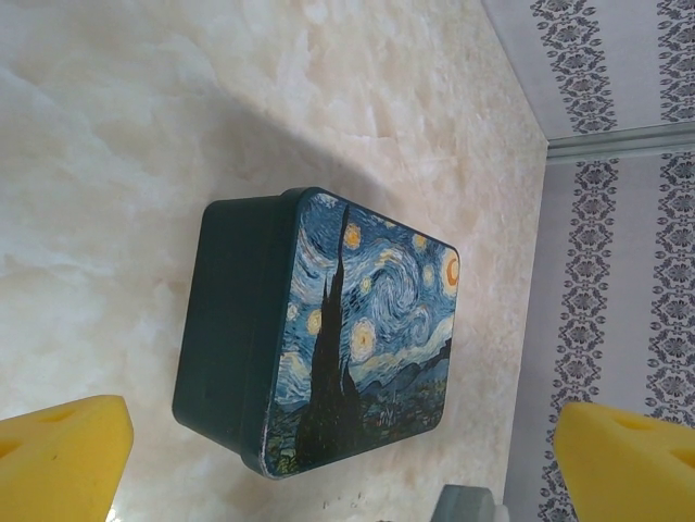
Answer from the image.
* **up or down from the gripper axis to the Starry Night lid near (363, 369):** Down.
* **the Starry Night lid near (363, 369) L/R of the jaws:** Right.
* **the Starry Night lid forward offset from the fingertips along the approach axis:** 10.9 cm.
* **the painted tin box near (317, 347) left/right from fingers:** Left: 1.2 cm.
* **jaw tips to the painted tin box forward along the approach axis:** 9.1 cm.
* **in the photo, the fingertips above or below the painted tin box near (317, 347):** Below.
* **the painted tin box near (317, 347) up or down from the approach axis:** Down.
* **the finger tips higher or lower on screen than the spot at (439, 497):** Higher.
